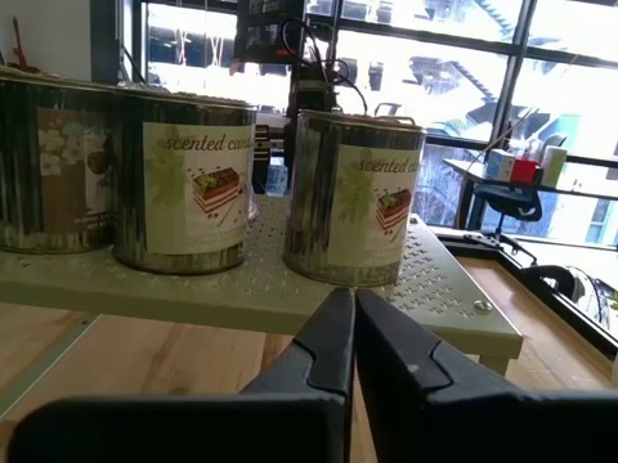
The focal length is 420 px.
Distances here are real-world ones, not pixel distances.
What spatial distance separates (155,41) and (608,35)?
3745 millimetres

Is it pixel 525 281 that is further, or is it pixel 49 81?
pixel 525 281

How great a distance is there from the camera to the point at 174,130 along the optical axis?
0.203 m

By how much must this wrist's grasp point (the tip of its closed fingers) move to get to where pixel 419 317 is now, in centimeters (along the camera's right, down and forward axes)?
(4.2, 2.4, 10.0)

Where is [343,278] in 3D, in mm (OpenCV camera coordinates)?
(19, 26, 235)

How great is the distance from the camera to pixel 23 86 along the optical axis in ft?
0.675

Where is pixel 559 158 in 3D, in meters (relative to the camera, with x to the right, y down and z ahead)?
(1.413, -0.410, 2.303)

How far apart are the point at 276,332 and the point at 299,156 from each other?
0.330 ft

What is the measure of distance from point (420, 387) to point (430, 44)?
3900mm

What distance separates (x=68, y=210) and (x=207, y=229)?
0.079 m

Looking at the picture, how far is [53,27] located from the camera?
2.692 metres

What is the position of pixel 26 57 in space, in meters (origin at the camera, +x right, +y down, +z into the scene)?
(-1.844, -1.139, 2.754)

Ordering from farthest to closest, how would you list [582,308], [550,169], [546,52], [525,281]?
[546,52]
[550,169]
[525,281]
[582,308]

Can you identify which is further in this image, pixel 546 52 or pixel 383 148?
pixel 546 52

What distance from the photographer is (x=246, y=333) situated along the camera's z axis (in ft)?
1.490

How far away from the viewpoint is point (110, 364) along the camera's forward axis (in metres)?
0.386

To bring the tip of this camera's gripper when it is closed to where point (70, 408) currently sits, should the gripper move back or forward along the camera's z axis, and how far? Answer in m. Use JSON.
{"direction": "back", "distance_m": 0.074}

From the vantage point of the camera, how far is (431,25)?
3444mm

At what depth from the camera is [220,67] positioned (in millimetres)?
3335

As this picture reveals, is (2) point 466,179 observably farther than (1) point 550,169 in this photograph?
Yes

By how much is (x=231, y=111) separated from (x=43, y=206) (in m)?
0.114

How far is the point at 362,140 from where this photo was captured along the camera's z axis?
215 mm

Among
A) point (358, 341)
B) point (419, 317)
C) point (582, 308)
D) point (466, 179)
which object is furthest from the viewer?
point (466, 179)

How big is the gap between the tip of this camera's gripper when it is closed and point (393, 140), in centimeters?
13.1

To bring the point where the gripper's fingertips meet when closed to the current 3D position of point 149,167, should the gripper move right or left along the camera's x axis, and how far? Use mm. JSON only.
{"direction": "left", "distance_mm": 92}

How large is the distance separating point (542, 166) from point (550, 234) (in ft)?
5.472

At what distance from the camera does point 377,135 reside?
0.705 ft
